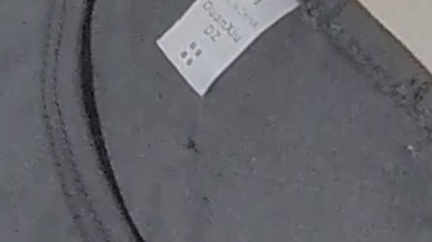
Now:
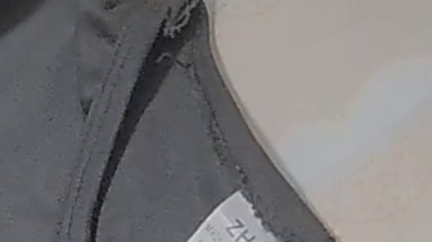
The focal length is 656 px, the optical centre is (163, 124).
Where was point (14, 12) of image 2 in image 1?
out of view
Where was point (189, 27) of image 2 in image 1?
out of view
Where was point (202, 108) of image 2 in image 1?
out of view
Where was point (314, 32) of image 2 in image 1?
out of view
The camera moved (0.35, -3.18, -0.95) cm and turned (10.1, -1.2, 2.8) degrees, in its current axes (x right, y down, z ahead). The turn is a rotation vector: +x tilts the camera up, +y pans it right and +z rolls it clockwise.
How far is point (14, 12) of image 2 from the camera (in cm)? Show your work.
Match in image 1: out of view, so can't triangulate
Estimated depth ≈ 25.7 cm
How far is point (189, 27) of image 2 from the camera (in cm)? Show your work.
Match in image 1: out of view, so can't triangulate
Estimated depth ≈ 20.1 cm
